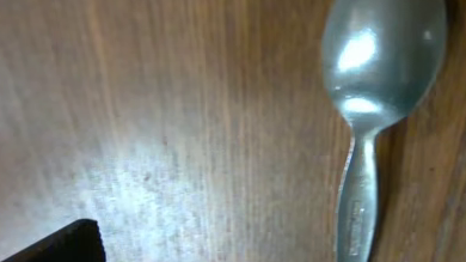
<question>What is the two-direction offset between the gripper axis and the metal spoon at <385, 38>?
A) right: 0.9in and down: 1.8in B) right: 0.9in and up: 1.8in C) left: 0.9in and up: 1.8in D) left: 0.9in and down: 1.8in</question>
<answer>B) right: 0.9in and up: 1.8in</answer>
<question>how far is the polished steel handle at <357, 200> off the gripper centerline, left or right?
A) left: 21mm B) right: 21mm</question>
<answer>B) right: 21mm</answer>
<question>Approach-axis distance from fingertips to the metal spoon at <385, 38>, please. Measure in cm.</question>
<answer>1.3cm.</answer>
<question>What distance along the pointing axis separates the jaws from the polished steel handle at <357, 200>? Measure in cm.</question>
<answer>1.6cm.</answer>
